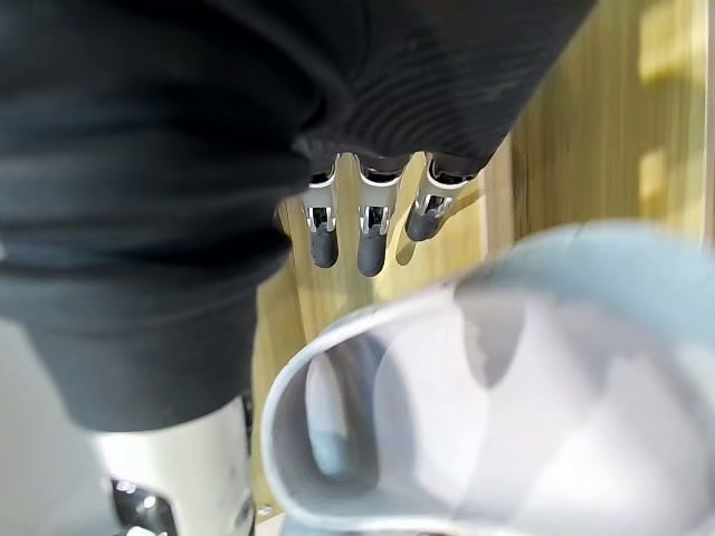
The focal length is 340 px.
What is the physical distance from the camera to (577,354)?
0.361 ft

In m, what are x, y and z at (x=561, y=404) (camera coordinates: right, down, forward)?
(0.073, 0.042, 0.116)

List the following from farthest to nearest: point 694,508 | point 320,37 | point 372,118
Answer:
point 694,508
point 372,118
point 320,37

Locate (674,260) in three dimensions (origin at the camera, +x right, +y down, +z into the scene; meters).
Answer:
(0.106, -0.007, 0.108)

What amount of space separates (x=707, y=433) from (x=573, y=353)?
0.128ft

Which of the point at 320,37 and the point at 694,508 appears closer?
the point at 320,37

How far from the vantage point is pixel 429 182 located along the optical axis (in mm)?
121

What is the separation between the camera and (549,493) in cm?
12.3

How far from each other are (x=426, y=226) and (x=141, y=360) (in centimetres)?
11.9

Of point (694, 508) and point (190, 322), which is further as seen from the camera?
point (694, 508)

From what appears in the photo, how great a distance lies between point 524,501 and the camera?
12.9 cm

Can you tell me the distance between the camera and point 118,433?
4.8 cm

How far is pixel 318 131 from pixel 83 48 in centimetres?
3.7

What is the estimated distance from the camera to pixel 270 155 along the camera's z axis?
0.051 m

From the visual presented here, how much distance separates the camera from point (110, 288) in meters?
0.040

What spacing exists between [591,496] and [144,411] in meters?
0.141

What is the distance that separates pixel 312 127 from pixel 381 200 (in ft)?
0.227

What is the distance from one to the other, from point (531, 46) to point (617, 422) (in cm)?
11.6

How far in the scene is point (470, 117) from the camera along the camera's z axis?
0.071m

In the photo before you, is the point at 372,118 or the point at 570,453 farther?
the point at 570,453

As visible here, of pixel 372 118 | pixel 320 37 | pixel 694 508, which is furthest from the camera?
pixel 694 508

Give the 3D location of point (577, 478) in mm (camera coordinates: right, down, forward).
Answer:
(78, 68, 115)

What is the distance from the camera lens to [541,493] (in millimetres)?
125
